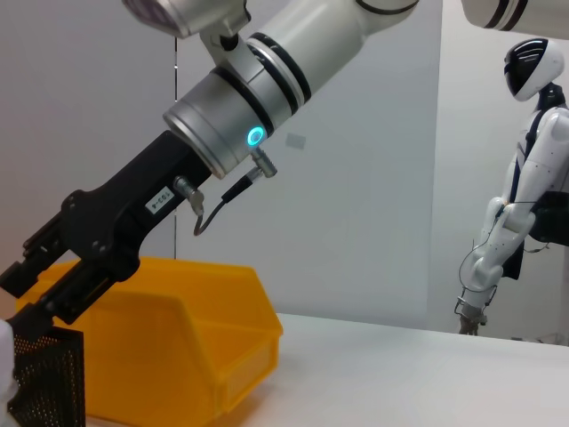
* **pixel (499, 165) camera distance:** 208.1 cm
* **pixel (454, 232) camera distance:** 215.3 cm
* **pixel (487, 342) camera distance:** 71.8 cm
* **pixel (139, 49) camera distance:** 76.7 cm
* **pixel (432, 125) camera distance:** 78.0 cm
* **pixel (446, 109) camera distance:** 210.6 cm
